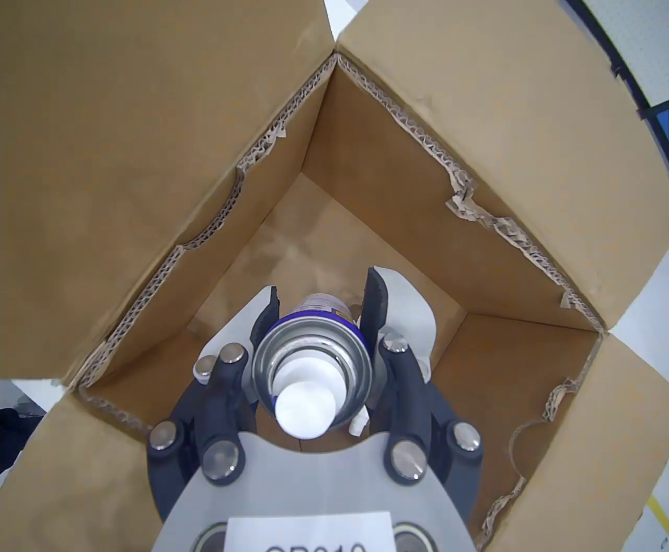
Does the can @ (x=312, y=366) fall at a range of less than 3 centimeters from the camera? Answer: no
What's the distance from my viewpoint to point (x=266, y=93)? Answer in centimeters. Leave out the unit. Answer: 12.4
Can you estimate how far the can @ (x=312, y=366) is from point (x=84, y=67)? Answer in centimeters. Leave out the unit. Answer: 11.2
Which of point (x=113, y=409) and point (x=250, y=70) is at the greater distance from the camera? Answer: point (x=113, y=409)
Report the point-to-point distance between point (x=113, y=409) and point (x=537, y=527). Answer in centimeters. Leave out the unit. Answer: 30.6
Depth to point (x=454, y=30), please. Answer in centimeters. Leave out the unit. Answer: 15.0
